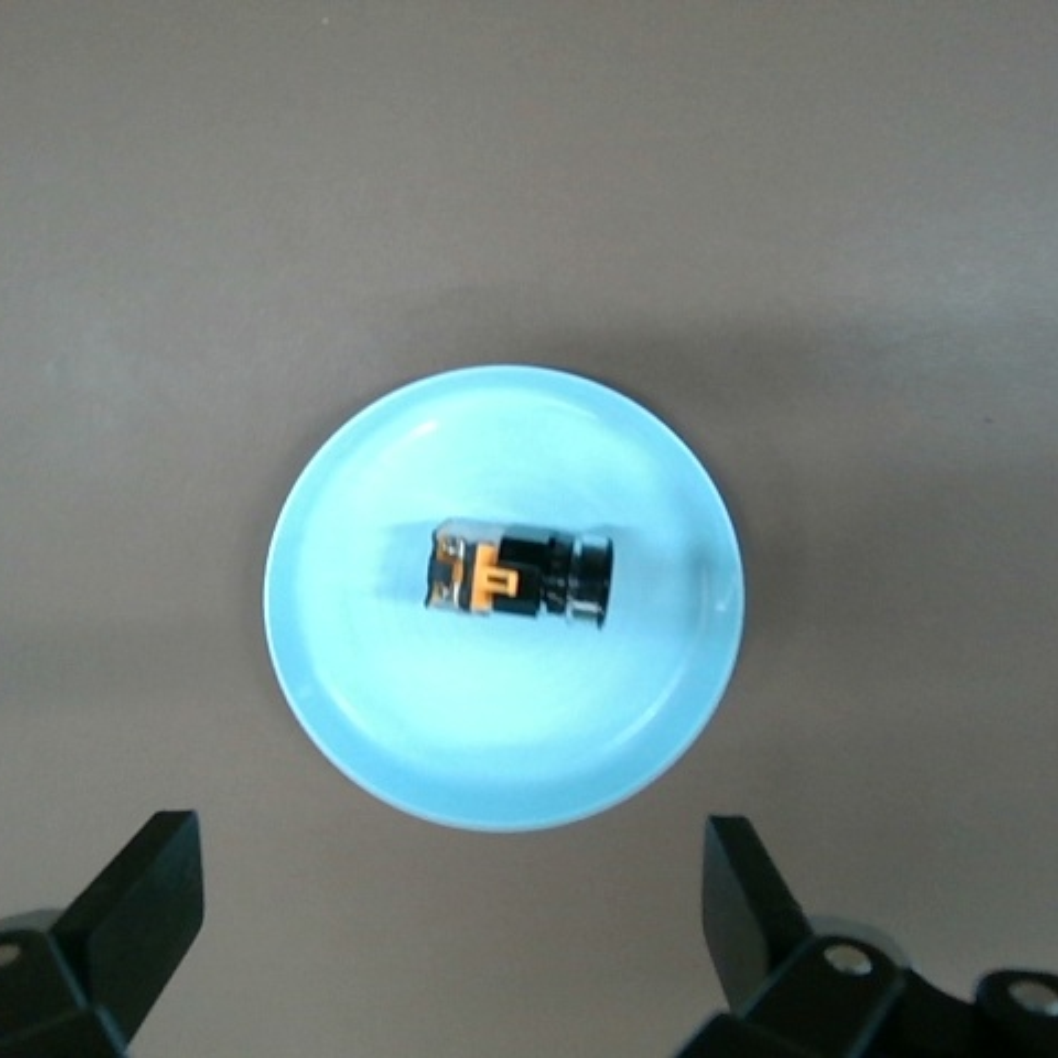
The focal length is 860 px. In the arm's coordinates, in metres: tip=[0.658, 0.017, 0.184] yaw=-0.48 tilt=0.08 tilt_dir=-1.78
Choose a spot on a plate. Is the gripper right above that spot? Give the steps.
Plate: at (366, 704)
Where the gripper would land: (470, 620)
Offset right in the image ≈ -0.043 m
Offset up in the image ≈ -0.035 m
Image right, in the arm's axes = (cos(yaw), sin(yaw)) = (cos(-0.48), sin(-0.48)) = (0.887, -0.462)
Image up, in the arm's axes = (-sin(yaw), cos(yaw)) = (0.462, 0.887)
Move = offset right × image right + offset up × image up = -0.043 × (0.887, -0.462) + (-0.035) × (0.462, 0.887) = (-0.054, -0.011) m
Goal = tip + move = (0.658, 0.017) + (-0.054, -0.011) = (0.604, 0.006) m
Length of the move = √((-0.054)² + (-0.011)²) = 0.055 m
Lined up (within 0.02 m)? 0.055 ≥ 0.02, so no
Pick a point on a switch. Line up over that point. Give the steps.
Switch: at (514, 576)
Where the gripper would land: (470, 620)
Offset right in the image ≈ 0.017 m
Offset up in the image ≈ 0.025 m
Image right, in the arm's axes = (cos(yaw), sin(yaw)) = (cos(-0.48), sin(-0.48)) = (0.887, -0.462)
Image up, in the arm's axes = (-sin(yaw), cos(yaw)) = (0.462, 0.887)
Move = offset right × image right + offset up × image up = 0.017 × (0.887, -0.462) + 0.025 × (0.462, 0.887) = (0.027, 0.014) m
Goal = tip + move = (0.658, 0.017) + (0.027, 0.014) = (0.685, 0.031) m
Length of the move = √(0.027² + 0.014²) = 0.030 m
Lined up to begin with (within 0.02 m)? 0.030 ≥ 0.02, so no
